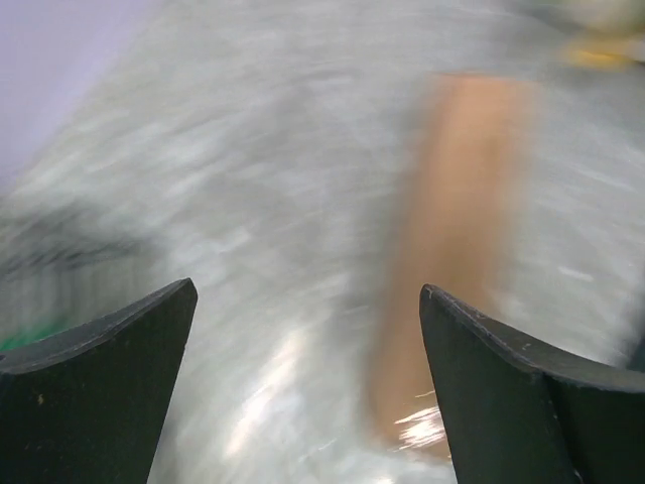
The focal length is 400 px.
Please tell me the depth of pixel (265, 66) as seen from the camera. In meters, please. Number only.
0.508
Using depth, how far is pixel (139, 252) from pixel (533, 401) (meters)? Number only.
0.477
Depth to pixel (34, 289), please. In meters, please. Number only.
0.469
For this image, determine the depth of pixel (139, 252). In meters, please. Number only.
0.471
